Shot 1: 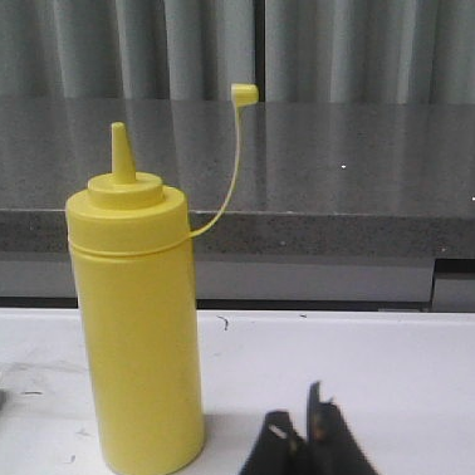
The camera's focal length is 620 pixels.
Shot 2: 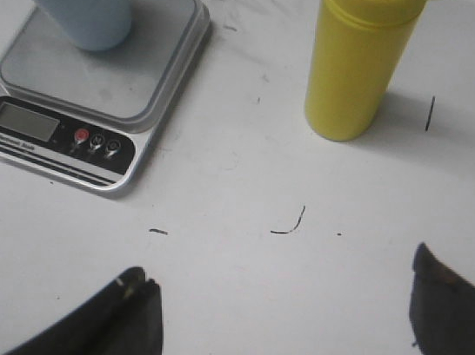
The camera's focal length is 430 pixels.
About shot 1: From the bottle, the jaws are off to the right as seen in the photo.
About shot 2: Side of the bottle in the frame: right.
